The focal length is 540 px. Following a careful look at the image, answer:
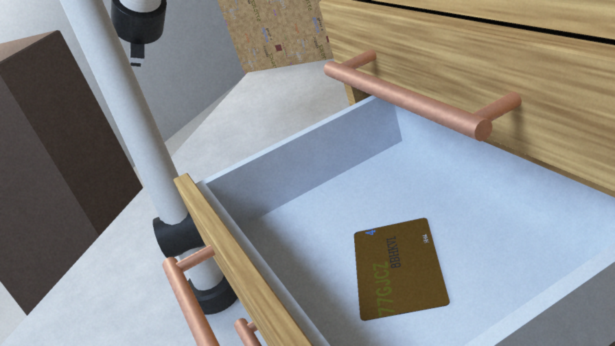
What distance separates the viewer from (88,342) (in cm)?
78.3

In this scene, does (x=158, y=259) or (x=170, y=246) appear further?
(x=158, y=259)

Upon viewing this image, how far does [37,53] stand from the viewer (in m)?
1.367

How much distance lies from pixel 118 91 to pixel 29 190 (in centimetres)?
101.4

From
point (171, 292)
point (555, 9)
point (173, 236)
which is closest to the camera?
point (555, 9)

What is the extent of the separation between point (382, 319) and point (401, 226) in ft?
0.281

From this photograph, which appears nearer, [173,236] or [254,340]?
[254,340]

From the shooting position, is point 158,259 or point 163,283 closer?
point 163,283

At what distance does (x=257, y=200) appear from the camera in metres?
0.446

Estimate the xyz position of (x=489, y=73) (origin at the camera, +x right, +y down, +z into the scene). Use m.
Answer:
(0.094, -0.051, 0.280)

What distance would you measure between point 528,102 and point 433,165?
18.2 cm

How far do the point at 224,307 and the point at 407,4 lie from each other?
53.6 cm

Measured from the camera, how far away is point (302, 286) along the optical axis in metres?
0.367

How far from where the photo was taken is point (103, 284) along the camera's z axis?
89.5cm

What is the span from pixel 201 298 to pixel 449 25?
55.8 cm

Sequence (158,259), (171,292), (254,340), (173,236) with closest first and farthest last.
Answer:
(254,340), (173,236), (171,292), (158,259)

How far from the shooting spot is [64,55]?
1446mm

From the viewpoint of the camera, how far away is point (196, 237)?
2.297 feet

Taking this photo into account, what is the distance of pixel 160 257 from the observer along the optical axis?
0.915 m

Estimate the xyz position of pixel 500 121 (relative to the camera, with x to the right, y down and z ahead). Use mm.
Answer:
(103, -28, 290)

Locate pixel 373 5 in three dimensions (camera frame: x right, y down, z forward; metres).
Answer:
(0.044, -0.113, 0.367)

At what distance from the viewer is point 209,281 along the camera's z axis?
0.745 m

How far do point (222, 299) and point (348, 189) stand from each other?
0.367 m
